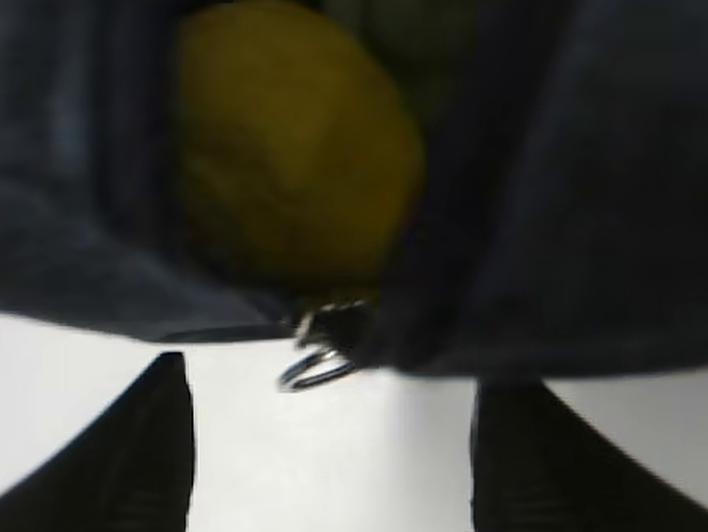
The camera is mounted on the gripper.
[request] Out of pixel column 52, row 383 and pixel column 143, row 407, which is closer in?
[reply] Closer: pixel column 143, row 407
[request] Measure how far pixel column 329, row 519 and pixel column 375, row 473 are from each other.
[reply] approx 0.019 meters
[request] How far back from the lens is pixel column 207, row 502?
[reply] Around 0.230 meters.
